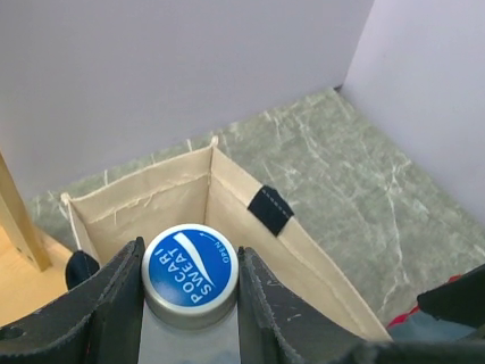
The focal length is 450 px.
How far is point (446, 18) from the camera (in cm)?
65.9
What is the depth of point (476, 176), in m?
0.715
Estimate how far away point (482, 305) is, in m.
0.305
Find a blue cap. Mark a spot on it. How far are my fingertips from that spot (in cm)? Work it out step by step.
Where the fingertips would meet: pixel (194, 255), depth ~ 14.9 cm
Blue cap: pixel (189, 262), depth ~ 13.1 cm
Forward = object depth - fingertip depth = 13.1 - 14.9 = -1.8 cm
Right of the fingertips ~ -0.1 cm
Down from the fingertips ~ 0.0 cm
Total distance = sqrt(forward**2 + right**2 + down**2) = sqrt((-1.8)**2 + (-0.1)**2 + 0.0**2) = 1.8 cm
